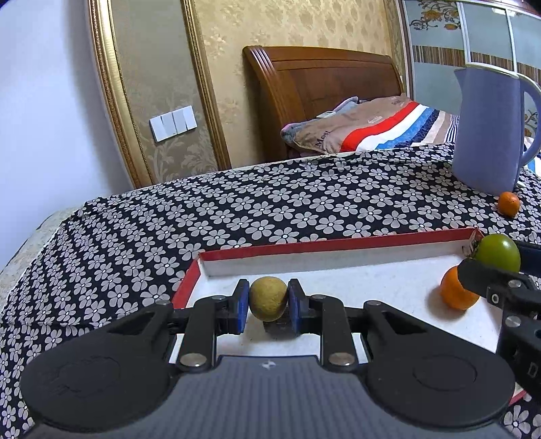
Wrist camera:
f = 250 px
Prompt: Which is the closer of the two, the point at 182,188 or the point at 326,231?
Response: point at 326,231

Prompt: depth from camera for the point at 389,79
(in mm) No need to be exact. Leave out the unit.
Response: 1798

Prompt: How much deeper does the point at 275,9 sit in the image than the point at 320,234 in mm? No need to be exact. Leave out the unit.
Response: 659

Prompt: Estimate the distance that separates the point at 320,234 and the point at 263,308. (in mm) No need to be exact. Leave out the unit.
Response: 200

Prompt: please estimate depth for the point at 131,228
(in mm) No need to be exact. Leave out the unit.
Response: 414

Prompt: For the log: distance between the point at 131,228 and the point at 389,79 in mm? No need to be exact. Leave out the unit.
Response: 2327

